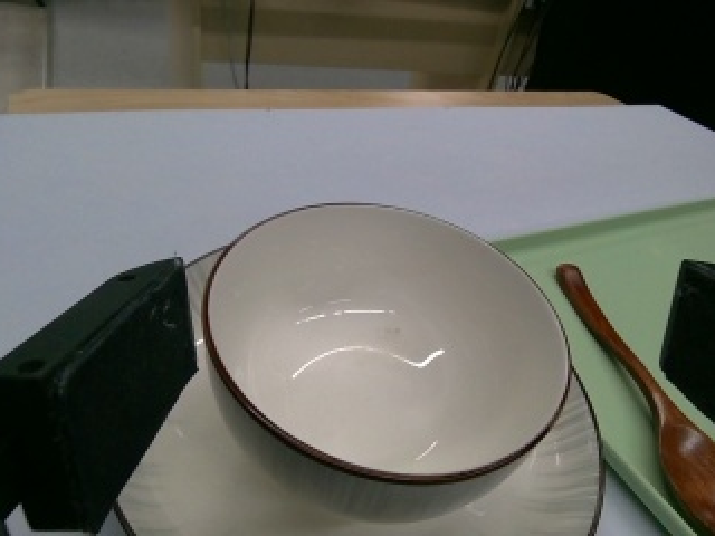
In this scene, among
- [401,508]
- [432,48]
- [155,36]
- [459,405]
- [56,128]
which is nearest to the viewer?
[401,508]

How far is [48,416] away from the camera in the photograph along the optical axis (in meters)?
0.058

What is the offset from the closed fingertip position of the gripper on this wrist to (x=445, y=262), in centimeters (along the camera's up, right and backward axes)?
(0.4, 2.1, -8.4)

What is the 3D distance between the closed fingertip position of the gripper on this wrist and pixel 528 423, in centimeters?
7.0

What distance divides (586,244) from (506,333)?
206 mm

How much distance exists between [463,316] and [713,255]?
11.57 inches

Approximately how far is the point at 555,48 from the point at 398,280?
1.639 m

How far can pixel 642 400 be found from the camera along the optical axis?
0.236m

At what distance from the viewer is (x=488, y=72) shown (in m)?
1.857

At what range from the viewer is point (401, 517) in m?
0.127

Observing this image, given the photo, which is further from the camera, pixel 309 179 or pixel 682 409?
pixel 309 179

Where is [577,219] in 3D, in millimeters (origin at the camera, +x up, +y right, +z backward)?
(38, 175, -377)

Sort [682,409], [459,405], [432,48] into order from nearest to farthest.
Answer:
[459,405], [682,409], [432,48]

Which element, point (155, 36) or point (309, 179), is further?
point (155, 36)

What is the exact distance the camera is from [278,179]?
34.9 cm

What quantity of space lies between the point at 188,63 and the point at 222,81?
125mm

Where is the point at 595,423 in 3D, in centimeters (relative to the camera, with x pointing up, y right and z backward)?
(-5.9, 9.0, -17.8)

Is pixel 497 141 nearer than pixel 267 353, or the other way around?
pixel 267 353

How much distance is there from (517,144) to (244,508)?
1.394 feet

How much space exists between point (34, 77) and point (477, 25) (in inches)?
72.65

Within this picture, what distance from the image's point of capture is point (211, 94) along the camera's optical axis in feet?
1.603

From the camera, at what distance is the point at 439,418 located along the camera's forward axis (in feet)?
0.582

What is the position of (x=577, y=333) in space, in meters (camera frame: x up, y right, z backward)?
(-0.037, 0.124, -0.268)

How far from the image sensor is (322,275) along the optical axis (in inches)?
7.61

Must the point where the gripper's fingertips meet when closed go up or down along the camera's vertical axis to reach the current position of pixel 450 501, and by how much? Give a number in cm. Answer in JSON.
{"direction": "down", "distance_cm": 6.0}

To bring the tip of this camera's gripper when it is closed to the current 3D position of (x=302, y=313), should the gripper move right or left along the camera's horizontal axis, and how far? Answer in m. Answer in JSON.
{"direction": "left", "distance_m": 0.036}

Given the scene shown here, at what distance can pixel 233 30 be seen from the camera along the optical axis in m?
1.426
